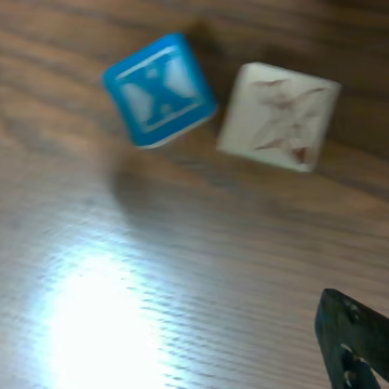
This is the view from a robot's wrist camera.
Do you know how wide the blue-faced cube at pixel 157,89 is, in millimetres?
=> The blue-faced cube at pixel 157,89: about 31 mm.
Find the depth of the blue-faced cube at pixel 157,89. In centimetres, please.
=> Depth: 12.0 cm.
